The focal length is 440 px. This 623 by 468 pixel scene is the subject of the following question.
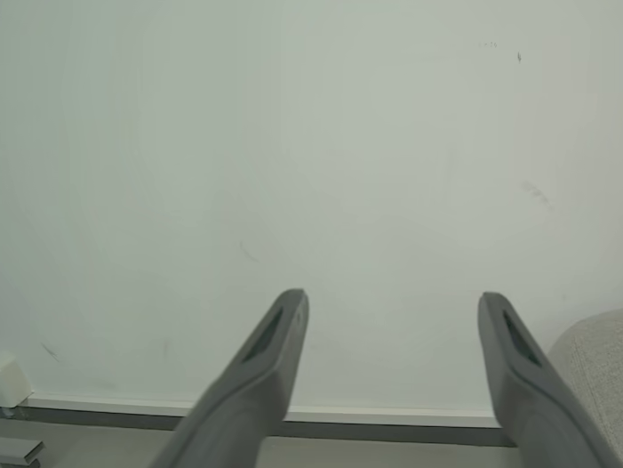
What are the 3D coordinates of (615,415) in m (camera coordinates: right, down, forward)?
(0.234, 0.140, 0.285)

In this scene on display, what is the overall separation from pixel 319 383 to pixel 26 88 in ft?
2.06

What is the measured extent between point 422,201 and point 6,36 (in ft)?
2.07

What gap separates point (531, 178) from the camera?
0.51m

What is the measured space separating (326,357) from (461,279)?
26.7cm

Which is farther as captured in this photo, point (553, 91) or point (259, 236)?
point (259, 236)

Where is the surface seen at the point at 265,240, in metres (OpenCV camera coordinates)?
(-0.069, 0.011, 0.676)

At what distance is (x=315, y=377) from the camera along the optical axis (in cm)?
73.6

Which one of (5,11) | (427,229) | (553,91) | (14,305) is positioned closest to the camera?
(553,91)

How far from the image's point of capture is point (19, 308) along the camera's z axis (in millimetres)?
905

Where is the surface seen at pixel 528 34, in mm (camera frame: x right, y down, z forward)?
(242, -227, 469)

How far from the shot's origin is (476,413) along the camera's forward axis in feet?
2.14

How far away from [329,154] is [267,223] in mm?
145

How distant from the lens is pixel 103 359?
34.78 inches

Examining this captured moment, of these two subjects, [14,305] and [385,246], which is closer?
[385,246]

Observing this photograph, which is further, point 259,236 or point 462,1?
point 259,236

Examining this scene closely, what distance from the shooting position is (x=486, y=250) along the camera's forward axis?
1.851 ft

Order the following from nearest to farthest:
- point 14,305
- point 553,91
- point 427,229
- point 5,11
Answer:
point 553,91, point 427,229, point 5,11, point 14,305

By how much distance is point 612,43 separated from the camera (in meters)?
0.44

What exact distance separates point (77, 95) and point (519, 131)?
61.4cm

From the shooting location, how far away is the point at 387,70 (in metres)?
0.54

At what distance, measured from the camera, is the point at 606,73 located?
0.45 metres

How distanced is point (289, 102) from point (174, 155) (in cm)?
19.5
